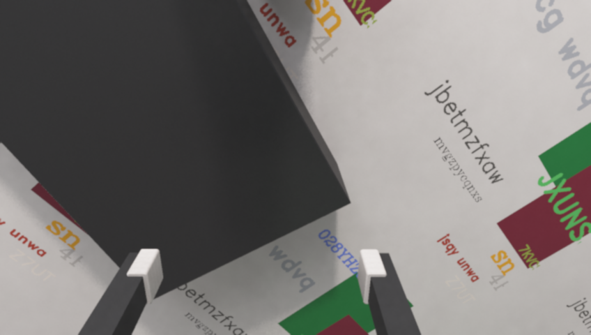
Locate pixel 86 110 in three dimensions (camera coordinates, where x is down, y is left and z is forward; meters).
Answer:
(-0.029, 0.107, 0.199)

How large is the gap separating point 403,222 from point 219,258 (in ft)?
0.49

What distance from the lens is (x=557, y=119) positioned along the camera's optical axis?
277 millimetres

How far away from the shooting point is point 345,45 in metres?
0.25

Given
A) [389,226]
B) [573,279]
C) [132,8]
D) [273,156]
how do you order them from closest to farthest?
[132,8]
[273,156]
[389,226]
[573,279]

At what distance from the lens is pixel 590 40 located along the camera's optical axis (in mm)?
255

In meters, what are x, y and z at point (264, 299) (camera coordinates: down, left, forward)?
(0.113, 0.027, 0.334)

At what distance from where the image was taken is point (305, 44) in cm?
24.8

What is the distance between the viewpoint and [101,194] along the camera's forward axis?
8.64 inches

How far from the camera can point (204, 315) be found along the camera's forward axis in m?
0.34

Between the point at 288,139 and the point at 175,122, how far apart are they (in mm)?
60

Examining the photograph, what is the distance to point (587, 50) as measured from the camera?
0.26 metres

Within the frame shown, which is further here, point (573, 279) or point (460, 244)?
point (573, 279)

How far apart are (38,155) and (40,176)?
0.01 metres

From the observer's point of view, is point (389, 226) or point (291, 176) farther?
point (389, 226)

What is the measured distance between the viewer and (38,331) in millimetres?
337

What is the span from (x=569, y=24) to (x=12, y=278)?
1.465 feet
